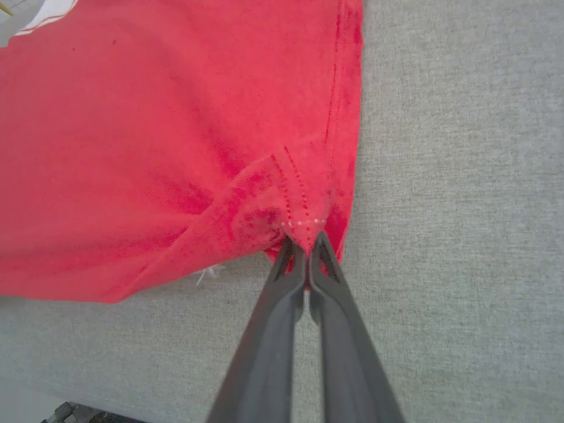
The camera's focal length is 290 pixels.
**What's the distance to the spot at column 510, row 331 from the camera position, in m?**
0.12

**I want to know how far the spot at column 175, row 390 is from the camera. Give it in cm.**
18

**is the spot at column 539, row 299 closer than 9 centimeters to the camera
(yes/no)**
No.

